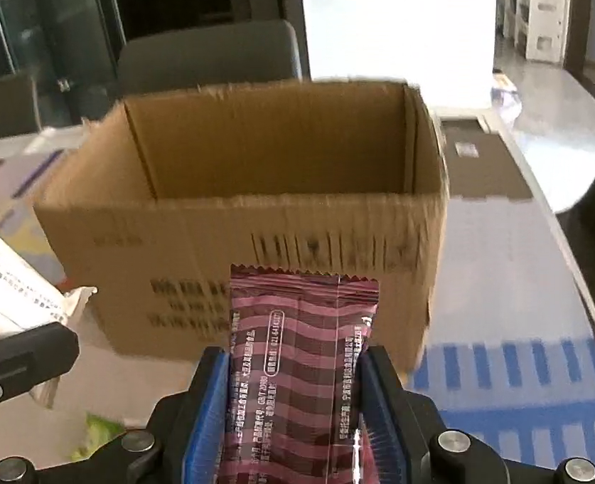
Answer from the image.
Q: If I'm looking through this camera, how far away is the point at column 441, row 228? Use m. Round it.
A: 0.20 meters.
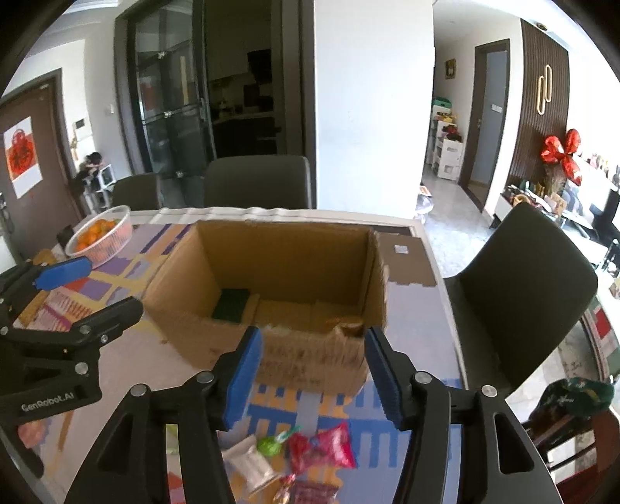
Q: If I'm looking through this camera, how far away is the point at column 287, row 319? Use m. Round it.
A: 0.35 meters.
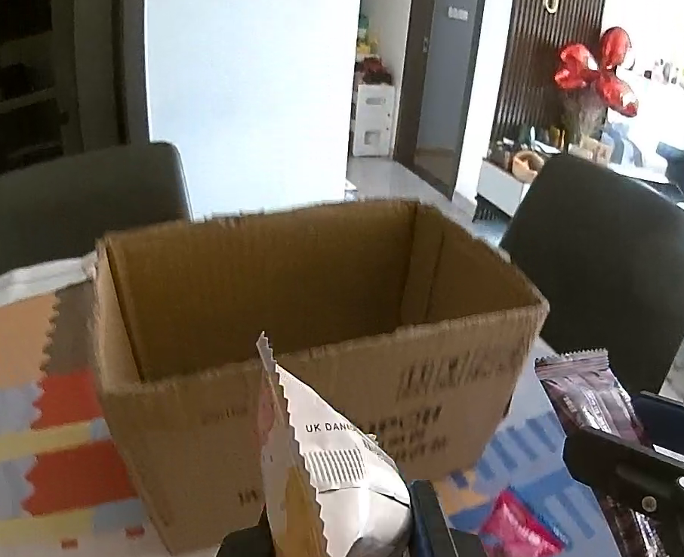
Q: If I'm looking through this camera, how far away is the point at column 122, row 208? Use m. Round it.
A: 0.68 meters.
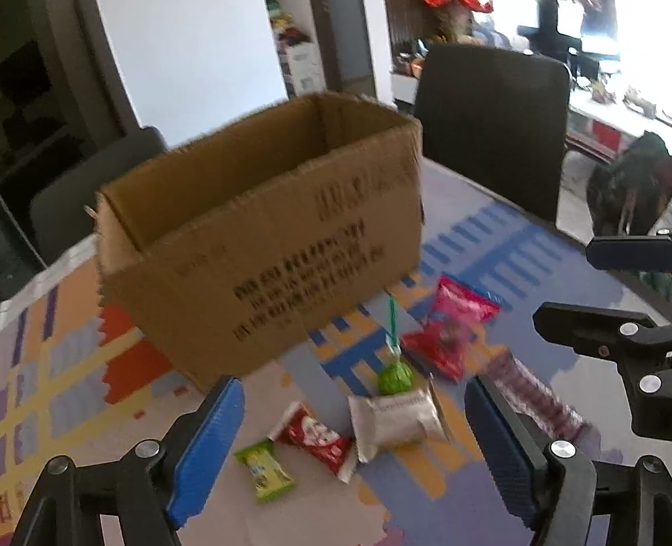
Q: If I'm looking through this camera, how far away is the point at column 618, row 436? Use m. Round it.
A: 0.17 meters.
